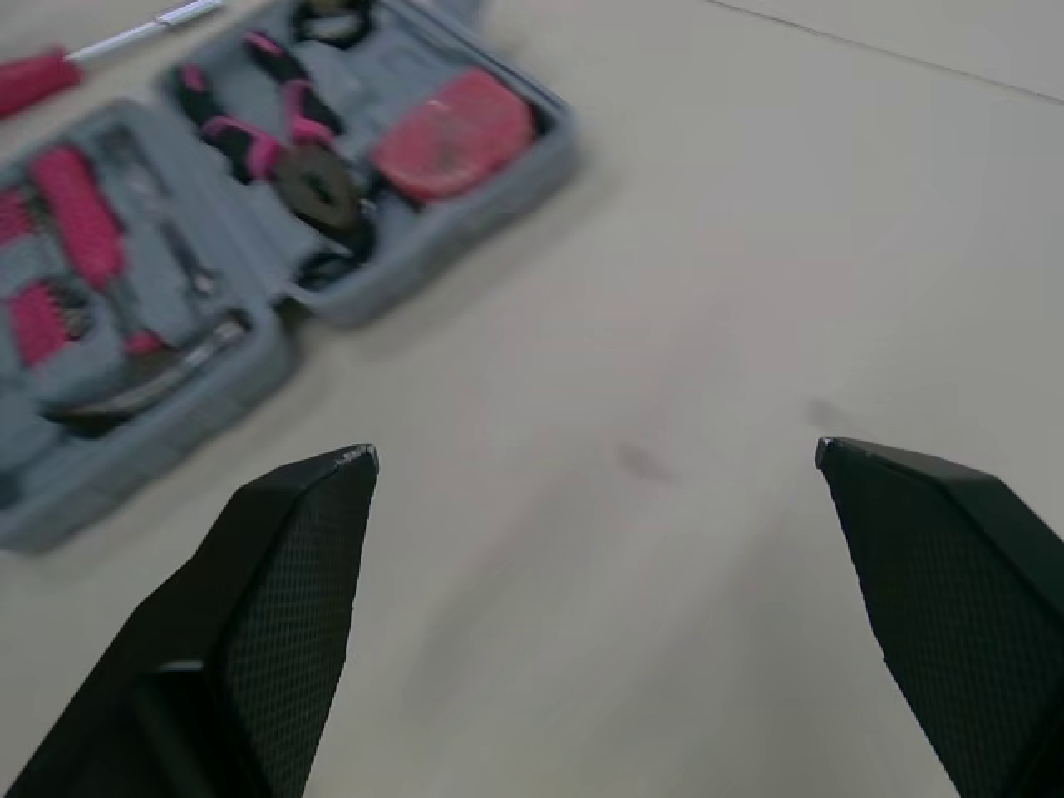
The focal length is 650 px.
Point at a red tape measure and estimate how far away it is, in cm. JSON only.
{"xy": [449, 133], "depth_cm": 23.8}
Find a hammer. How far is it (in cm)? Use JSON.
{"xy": [175, 364], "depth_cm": 22.0}
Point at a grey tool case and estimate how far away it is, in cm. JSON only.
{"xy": [536, 172], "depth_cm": 23.2}
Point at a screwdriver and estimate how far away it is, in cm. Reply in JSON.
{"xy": [37, 77], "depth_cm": 36.1}
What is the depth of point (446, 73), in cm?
27.5
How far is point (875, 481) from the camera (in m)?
0.086
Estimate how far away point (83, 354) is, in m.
0.231
